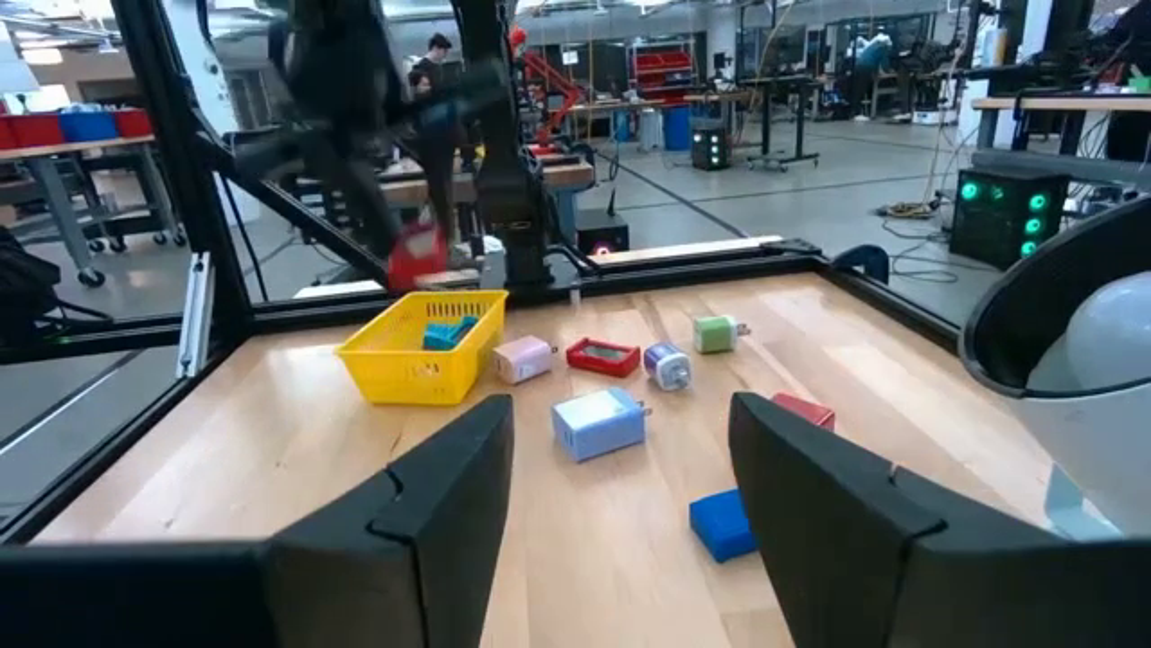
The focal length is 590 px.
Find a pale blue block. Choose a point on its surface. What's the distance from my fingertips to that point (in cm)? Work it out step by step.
Where the fingertips would meet: pixel (629, 419), depth ≈ 10.9 cm
Pale blue block: pixel (597, 420), depth ≈ 41.2 cm
Forward = object depth - fingertip depth = 41.2 - 10.9 = 30.3 cm
Right of the fingertips ≈ 0.7 cm
Down from the fingertips ≈ 5.2 cm
Straight-line distance = sqrt(forward^2 + right^2 + down^2) = sqrt(30.3^2 + 0.7^2 + 5.2^2) = 30.8 cm
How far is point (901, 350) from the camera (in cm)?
52.4
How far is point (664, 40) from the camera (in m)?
5.060
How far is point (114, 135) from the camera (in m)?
3.862
